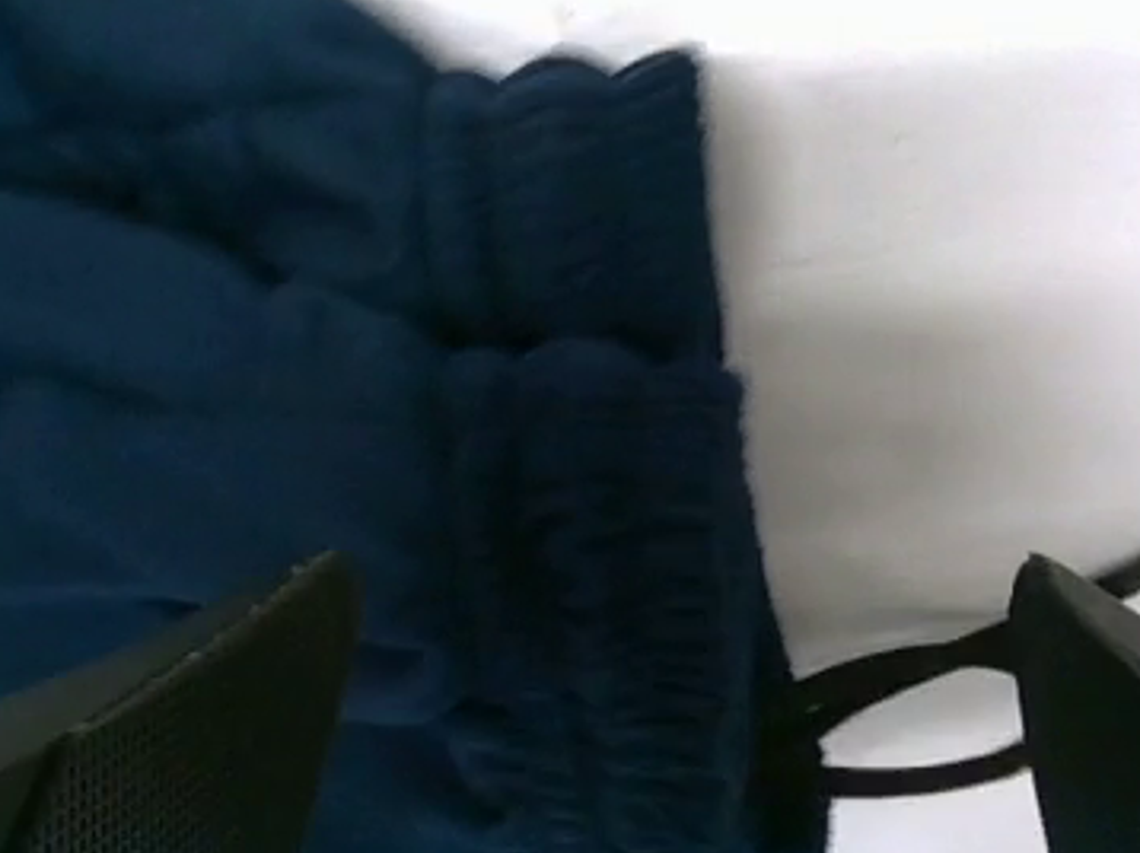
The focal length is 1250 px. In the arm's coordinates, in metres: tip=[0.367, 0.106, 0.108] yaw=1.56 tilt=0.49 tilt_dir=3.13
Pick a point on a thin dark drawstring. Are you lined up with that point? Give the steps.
Thin dark drawstring: at (931, 660)
Where the gripper would land: (691, 414)
Offset right in the image ~ 0.050 m
Offset up in the image ~ -0.073 m
Image right, in the arm's axes = (cos(yaw), sin(yaw)) = (cos(1.56), sin(1.56)) = (0.011, 1.000)
Image up, in the arm's axes = (-sin(yaw), cos(yaw)) = (-1.000, 0.011)
Move = offset right * image right + offset up * image up = 0.050 * (0.011, 1.000) + (-0.073) * (-1.000, 0.011) = (0.074, 0.049) m
New position = tip + move = (0.367, 0.106) + (0.074, 0.049) = (0.441, 0.155) m
Distance to move = sqrt(0.074**2 + 0.049**2) = 0.089 m
Lined up (within 0.02 m)? 0.089 >= 0.02, so no
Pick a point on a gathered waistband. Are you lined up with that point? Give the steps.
Gathered waistband: at (587, 619)
Where the gripper would land: (691, 414)
Offset right in the image ~ -0.017 m
Offset up in the image ~ -0.032 m
Image right, in the arm's axes = (cos(yaw), sin(yaw)) = (cos(1.56), sin(1.56)) = (0.011, 1.000)
Image up, in the arm's axes = (-sin(yaw), cos(yaw)) = (-1.000, 0.011)
Move = offset right * image right + offset up * image up = -0.017 * (0.011, 1.000) + (-0.032) * (-1.000, 0.011) = (0.032, -0.017) m
New position = tip + move = (0.367, 0.106) + (0.032, -0.017) = (0.399, 0.089) m
Distance to move = sqrt(0.032**2 + (-0.017)**2) = 0.036 m
Lined up (within 0.02 m)? 0.036 >= 0.02, so no
